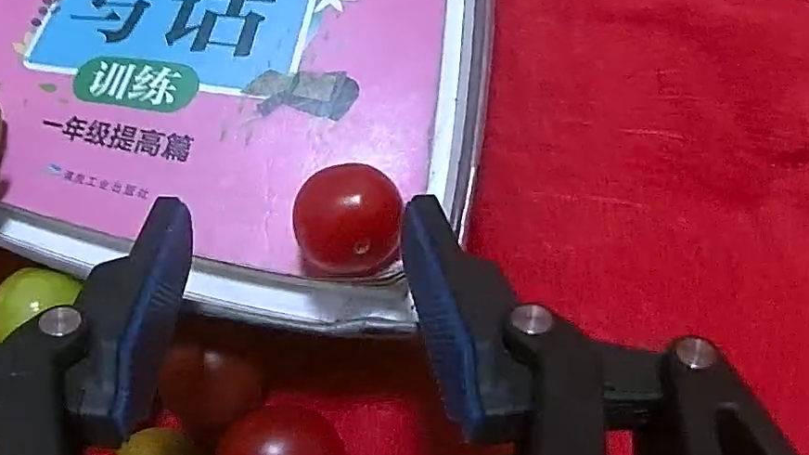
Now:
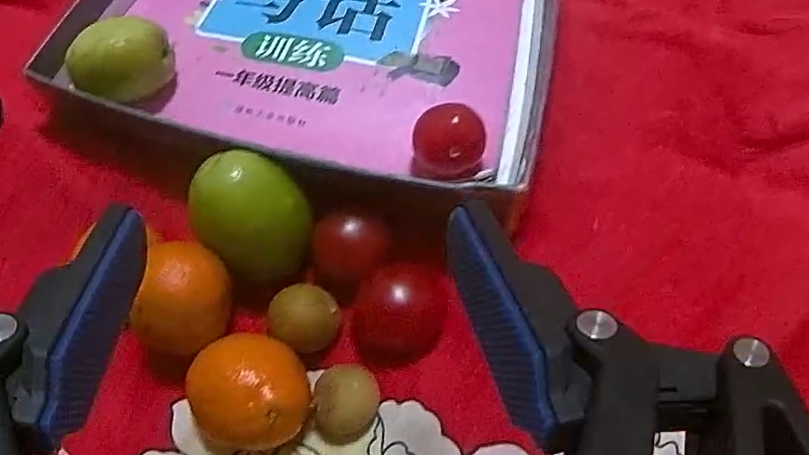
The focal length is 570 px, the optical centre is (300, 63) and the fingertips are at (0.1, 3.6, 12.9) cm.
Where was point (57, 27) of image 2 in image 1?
out of view
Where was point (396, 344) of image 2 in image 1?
out of view
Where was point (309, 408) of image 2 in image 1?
out of view
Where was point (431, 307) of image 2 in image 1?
out of view
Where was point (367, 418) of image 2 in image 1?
out of view
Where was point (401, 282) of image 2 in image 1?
[279, 436]
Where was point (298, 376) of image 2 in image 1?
out of view
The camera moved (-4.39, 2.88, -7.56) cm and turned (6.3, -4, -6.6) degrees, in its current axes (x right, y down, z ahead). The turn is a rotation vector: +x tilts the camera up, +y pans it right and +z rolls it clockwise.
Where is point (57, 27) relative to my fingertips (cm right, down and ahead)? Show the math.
Same point in image 1: out of view, so can't triangulate
Depth ≈ 27.0 cm
Right of the camera ≈ -12.3 cm
Down from the camera ≈ -1.8 cm
From the fingertips = (right, down, depth) − fingertips = (-12.3, -1.8, 27.0) − (0.1, 3.6, 12.9) = (-12.4, -5.4, 14.1) cm
If I closed now, would that point be between the fingertips? no
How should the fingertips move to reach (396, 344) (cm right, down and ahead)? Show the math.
Same point in image 1: out of view, so can't triangulate
Depth ≈ 17.1 cm
Right of the camera ≈ 3.2 cm
Down from the camera ≈ 9.3 cm
From the fingertips = (right, down, depth) − fingertips = (3.2, 9.3, 17.1) − (0.1, 3.6, 12.9) = (3.1, 5.7, 4.2) cm
If I closed now, would that point be between the fingertips? no
